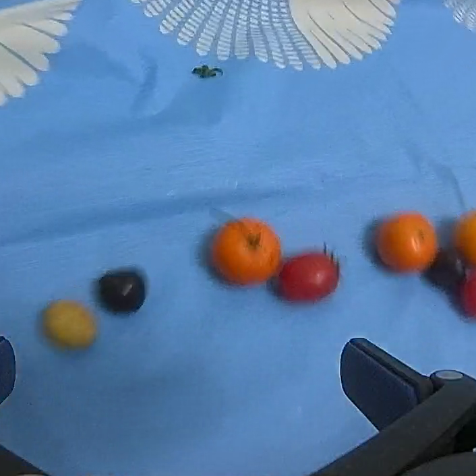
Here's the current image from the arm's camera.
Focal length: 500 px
> Leave the rightmost of the two items and take the other. Which one gets taken, the dark fruit seen at (121, 288) or the red tomato seen at (308, 276)?
the dark fruit
> Consider two statements: the red tomato seen at (308, 276) is to the right of the dark fruit seen at (121, 288), and the red tomato seen at (308, 276) is to the left of the dark fruit seen at (121, 288). Which statement holds, the second claim or the first claim?
the first claim
